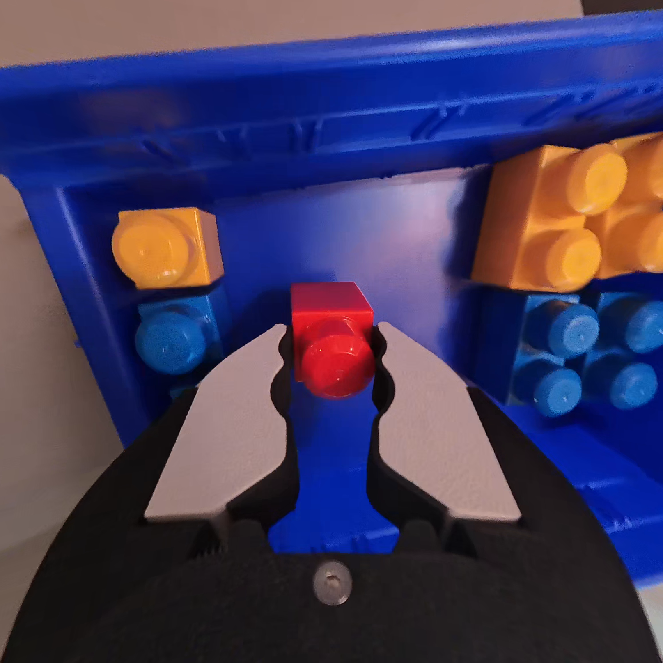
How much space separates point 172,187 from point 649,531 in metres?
0.286

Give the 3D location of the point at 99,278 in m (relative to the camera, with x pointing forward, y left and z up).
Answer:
(0.133, 0.092, 0.020)

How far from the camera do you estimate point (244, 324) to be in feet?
0.629

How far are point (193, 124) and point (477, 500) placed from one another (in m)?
0.118

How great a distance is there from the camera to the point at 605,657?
0.043 m

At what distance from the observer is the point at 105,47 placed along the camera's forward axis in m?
0.154

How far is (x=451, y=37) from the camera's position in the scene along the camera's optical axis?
0.266ft

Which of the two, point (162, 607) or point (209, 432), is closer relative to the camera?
point (162, 607)

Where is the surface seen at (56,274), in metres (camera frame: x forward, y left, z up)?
(0.128, 0.105, 0.021)

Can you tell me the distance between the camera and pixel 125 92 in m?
0.078

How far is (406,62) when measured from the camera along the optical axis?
83 millimetres

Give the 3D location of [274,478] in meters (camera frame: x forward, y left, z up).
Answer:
(0.068, 0.012, -0.031)

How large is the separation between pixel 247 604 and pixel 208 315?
0.402 feet

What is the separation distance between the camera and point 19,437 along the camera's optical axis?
193 millimetres

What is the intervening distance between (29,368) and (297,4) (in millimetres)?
230

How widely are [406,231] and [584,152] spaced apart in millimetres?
82

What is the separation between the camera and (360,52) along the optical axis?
0.079 meters

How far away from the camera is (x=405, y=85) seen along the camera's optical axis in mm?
93

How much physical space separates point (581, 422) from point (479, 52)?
0.818 feet
